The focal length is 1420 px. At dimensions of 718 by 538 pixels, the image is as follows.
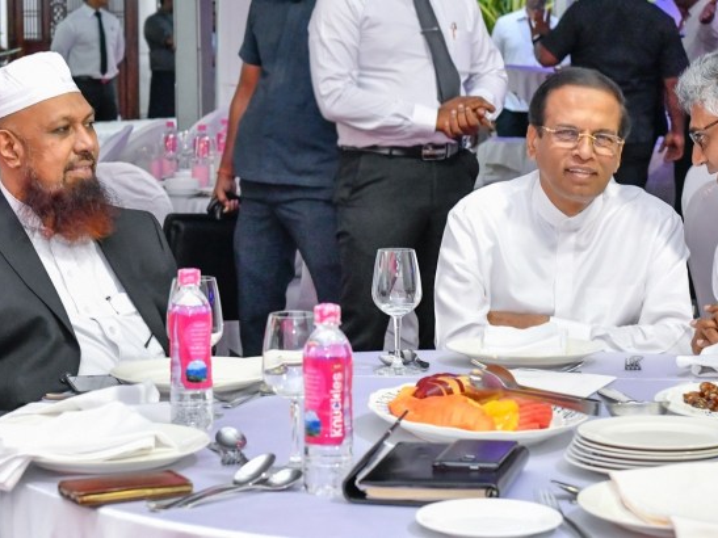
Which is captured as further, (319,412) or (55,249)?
(55,249)

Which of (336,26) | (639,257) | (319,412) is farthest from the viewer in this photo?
(336,26)

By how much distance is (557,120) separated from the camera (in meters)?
3.55

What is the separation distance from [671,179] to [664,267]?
383 centimetres

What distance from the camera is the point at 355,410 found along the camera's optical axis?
2.35 metres

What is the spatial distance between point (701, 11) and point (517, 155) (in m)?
1.24

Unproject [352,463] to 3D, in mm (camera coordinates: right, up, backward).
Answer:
(-9, -271, -1972)

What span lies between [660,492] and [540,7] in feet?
23.8

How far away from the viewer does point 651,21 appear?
6.24 meters

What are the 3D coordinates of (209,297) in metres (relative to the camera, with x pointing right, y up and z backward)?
(-0.25, -0.05, -2.33)

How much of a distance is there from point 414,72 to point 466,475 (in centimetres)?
292

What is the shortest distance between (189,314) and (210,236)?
338 centimetres

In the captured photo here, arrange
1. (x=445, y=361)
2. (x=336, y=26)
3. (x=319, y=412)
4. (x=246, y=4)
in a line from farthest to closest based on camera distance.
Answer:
(x=246, y=4)
(x=336, y=26)
(x=445, y=361)
(x=319, y=412)

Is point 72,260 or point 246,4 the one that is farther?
point 246,4

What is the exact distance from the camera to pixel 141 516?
5.72ft

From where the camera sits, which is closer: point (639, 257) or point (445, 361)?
point (445, 361)

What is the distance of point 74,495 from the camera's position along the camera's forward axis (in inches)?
70.5

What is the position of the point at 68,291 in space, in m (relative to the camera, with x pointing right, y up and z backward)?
(-0.61, -0.05, -2.96)

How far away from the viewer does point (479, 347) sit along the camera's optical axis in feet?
9.22

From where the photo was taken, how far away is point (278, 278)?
5104 millimetres

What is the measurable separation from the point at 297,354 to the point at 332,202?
9.53 ft

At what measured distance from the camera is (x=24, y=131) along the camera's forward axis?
2994mm

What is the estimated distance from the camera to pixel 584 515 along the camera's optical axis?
1.75m
